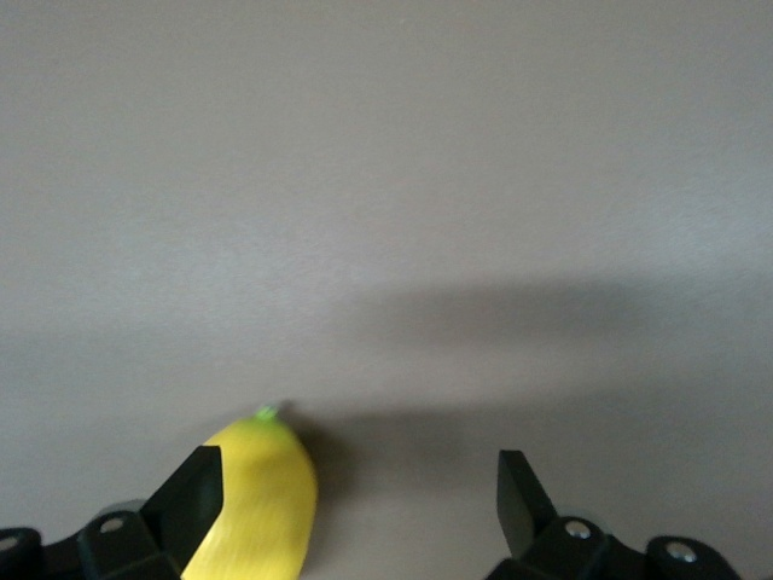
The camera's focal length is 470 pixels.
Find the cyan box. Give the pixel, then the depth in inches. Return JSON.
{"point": null, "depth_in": null}

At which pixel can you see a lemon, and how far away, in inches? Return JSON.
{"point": [260, 498], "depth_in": 7}

